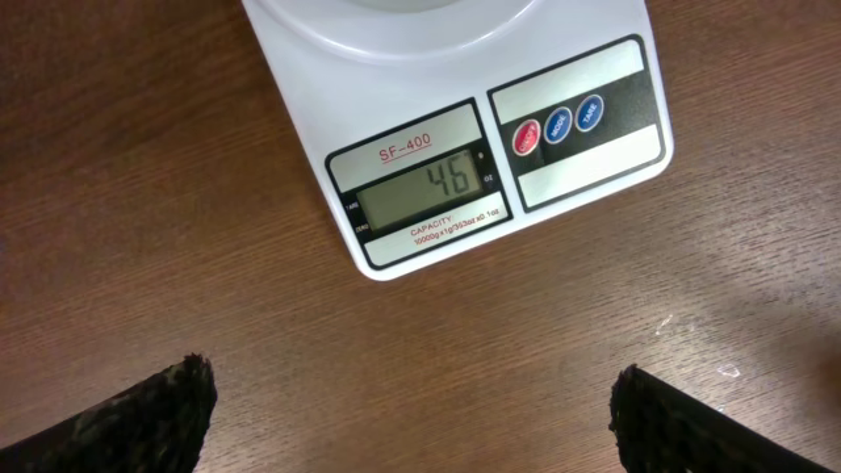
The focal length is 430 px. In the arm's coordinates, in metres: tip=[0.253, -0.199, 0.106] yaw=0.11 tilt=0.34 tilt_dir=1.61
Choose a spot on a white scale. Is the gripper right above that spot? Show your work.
White scale: at (477, 105)
Going straight down, the gripper lands at: (414, 278)
Offset right in the picture ≈ 0.027 m
Offset up in the picture ≈ 0.080 m
Picture right, in the arm's axes = (cos(yaw), sin(yaw)) = (cos(0.11), sin(0.11)) = (0.994, 0.110)
Picture up, in the arm's axes = (-sin(yaw), cos(yaw)) = (-0.110, 0.994)
Move = offset right × picture right + offset up × picture up = 0.027 × (0.994, 0.110) + 0.080 × (-0.110, 0.994) = (0.018, 0.082) m
Goal = tip + move = (0.253, -0.199) + (0.018, 0.082) = (0.271, -0.117) m
Distance to move = √(0.018² + 0.082²) = 0.084 m
Lined up (within 0.02 m)? 0.084 ≥ 0.02, so no
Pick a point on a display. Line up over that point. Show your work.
Display: at (442, 183)
Going straight down, the gripper lands at: (414, 278)
Offset right in the picture ≈ 0.012 m
Offset up in the picture ≈ 0.047 m
Picture right, in the arm's axes = (cos(yaw), sin(yaw)) = (cos(0.11), sin(0.11)) = (0.994, 0.110)
Picture up, in the arm's axes = (-sin(yaw), cos(yaw)) = (-0.110, 0.994)
Move = offset right × picture right + offset up × picture up = 0.012 × (0.994, 0.110) + 0.047 × (-0.110, 0.994) = (0.007, 0.048) m
Goal = tip + move = (0.253, -0.199) + (0.007, 0.048) = (0.260, -0.151) m
Distance to move = √(0.007² + 0.048²) = 0.049 m
Already lined up (within 0.02 m)? 0.049 ≥ 0.02, so no
